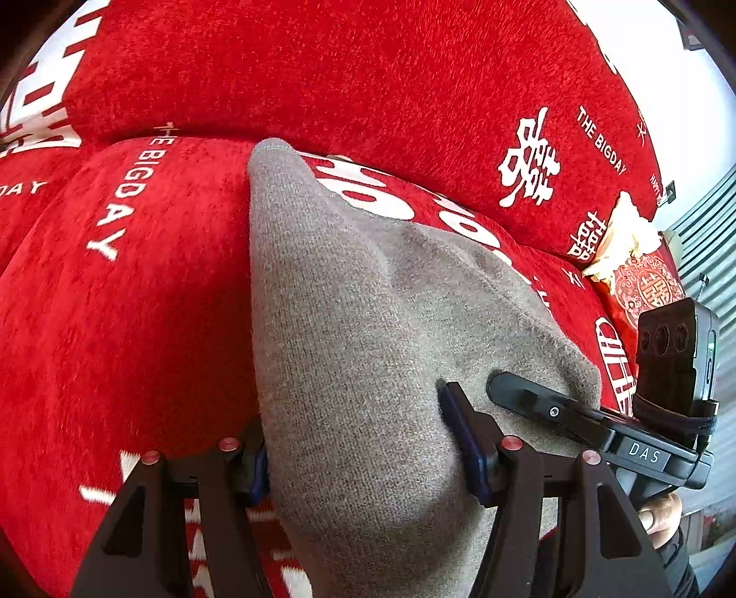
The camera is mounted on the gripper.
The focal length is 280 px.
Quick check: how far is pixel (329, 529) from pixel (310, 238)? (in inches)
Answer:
4.2 in.
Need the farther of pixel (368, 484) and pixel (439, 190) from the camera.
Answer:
Pixel (439, 190).
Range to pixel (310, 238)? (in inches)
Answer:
4.5 in.
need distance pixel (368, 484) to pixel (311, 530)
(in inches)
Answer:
0.9 in.
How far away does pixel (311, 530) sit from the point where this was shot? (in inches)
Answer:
2.5 in.
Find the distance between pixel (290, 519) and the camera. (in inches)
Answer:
2.6 in.
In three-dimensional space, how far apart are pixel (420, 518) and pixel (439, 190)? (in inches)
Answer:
18.2 in.
